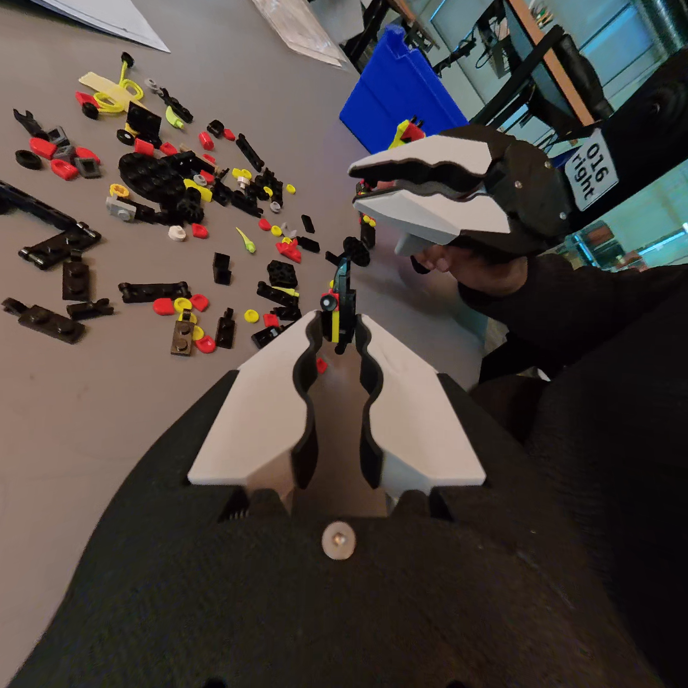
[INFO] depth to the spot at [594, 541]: 16.1 centimetres
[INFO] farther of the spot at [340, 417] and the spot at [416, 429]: the spot at [340, 417]
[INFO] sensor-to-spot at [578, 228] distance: 21.5 centimetres
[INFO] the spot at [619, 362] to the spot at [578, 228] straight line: 10.3 centimetres
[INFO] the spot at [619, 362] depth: 21.1 centimetres
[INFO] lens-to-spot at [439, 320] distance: 34.0 centimetres
